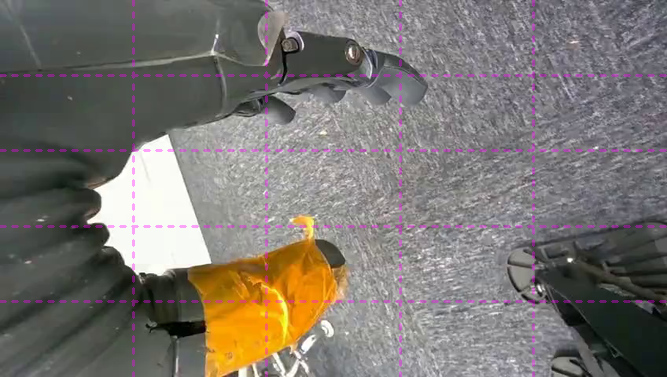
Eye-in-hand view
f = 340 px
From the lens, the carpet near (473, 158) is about 56.9 centimeters away.
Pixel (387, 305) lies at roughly 74.1 centimeters from the camera.
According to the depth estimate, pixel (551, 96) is 47.9 centimeters from the camera.
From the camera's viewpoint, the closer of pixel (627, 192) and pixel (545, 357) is pixel (627, 192).
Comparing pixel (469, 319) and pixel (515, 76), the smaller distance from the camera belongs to pixel (515, 76).
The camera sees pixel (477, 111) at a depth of 55.2 centimeters.
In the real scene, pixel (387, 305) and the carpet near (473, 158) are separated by 37.3 centimeters, point to point.
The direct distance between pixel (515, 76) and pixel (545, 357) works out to 45.6 centimeters.
